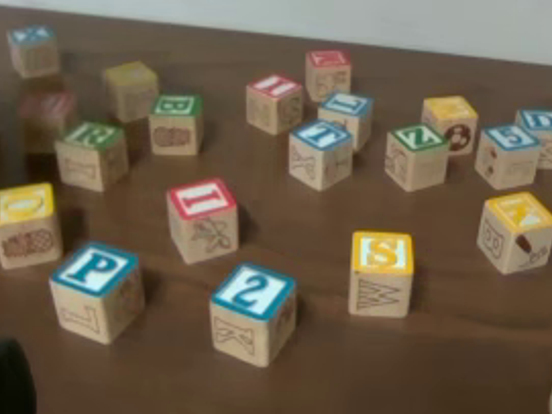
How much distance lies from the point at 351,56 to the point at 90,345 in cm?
36.6

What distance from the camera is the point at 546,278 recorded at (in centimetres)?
35.2

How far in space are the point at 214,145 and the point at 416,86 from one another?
0.18 m

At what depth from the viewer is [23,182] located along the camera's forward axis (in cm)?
43.0

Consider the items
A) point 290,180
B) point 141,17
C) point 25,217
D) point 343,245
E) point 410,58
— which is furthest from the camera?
point 141,17

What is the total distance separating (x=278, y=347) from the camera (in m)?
0.31

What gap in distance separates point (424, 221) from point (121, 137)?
19.3 cm

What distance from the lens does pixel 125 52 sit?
59.2 cm

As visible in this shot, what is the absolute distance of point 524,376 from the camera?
0.30 meters

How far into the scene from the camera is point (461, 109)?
1.453 ft

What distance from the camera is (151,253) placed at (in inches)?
14.74

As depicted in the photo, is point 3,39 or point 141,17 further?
point 141,17

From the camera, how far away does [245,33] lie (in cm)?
62.5

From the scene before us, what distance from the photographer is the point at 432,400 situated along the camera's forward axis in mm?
293

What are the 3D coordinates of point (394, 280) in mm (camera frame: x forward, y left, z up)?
(317, -58, -35)

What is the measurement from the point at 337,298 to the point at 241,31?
0.36 m

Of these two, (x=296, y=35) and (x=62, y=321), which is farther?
(x=296, y=35)

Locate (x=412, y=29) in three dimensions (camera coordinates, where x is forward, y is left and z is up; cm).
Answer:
(59.0, -12.7, 16.4)

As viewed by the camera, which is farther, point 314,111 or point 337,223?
point 314,111

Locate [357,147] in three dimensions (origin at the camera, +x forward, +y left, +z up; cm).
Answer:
(44.6, -5.6, 4.0)

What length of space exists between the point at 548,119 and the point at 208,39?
12.75 inches

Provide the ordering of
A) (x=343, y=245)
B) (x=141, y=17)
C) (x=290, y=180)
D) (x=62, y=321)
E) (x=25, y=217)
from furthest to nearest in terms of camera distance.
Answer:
(x=141, y=17) > (x=290, y=180) > (x=343, y=245) > (x=25, y=217) > (x=62, y=321)
